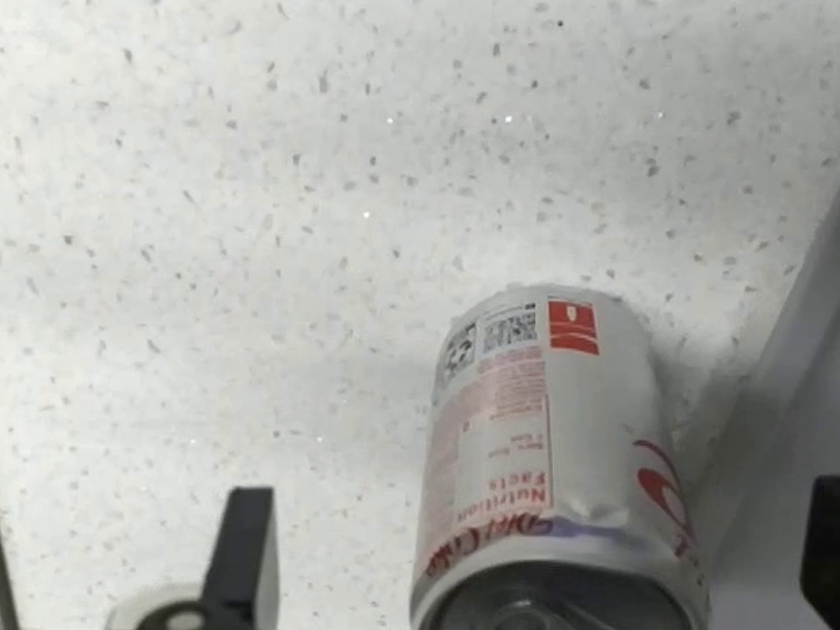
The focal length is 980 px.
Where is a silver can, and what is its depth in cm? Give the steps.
Position in the image: (560, 594)
Opposite edges: (421, 520), (683, 502)
Size in the image = sqrt((683 - 421)^2 + (520 - 502)^2) = 263 px
Physical size: about 5.1 cm
Depth = focal length * physical size / size in the image = 980 * 5.1 / 263 = 19.0 cm
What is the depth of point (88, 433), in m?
0.301
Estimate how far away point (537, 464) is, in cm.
18.7
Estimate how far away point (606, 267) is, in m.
0.249
